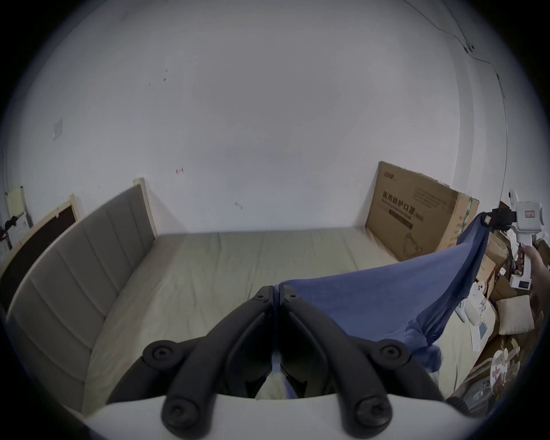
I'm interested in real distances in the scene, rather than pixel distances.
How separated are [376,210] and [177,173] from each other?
4.323 feet

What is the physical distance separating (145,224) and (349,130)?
4.408 ft

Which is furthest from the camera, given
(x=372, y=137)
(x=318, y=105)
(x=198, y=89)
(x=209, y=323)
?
(x=372, y=137)

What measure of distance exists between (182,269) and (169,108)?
2.773ft

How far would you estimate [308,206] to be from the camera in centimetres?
101.5

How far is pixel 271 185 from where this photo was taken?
917mm

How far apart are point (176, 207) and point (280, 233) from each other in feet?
2.184

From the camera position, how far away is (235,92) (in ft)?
2.126

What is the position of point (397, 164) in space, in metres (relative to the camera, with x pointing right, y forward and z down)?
(0.922, 0.958, -0.426)

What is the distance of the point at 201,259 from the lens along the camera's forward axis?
29.28 inches

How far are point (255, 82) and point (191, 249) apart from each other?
0.954 m

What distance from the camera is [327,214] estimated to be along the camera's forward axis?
1065mm

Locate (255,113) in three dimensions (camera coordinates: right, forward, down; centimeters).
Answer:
(-10.4, 72.0, -55.4)

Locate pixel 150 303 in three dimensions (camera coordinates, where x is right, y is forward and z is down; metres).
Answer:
(-0.501, 0.471, 0.332)

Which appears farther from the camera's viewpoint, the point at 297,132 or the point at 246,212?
the point at 246,212

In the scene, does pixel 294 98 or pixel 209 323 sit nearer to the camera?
pixel 209 323

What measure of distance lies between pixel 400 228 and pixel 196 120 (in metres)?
1.307

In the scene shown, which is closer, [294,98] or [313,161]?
[294,98]

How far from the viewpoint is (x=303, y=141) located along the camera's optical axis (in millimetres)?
825

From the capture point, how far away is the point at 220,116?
69.9 cm

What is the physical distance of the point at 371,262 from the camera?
0.759 metres

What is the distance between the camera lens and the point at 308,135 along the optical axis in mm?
810

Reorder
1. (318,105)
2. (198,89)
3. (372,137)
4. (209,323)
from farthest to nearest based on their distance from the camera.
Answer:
(372,137)
(318,105)
(198,89)
(209,323)
